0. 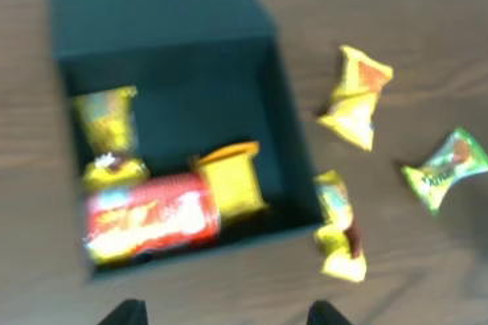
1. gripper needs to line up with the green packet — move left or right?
right
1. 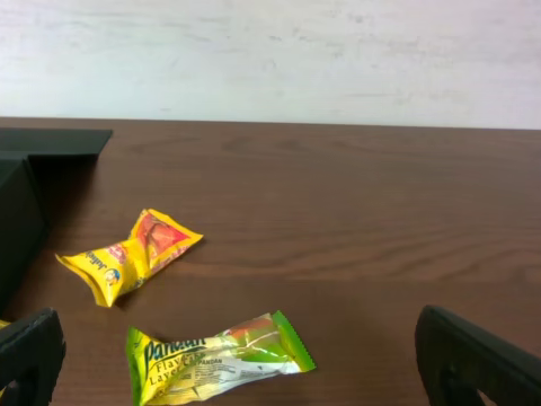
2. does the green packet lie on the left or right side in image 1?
left
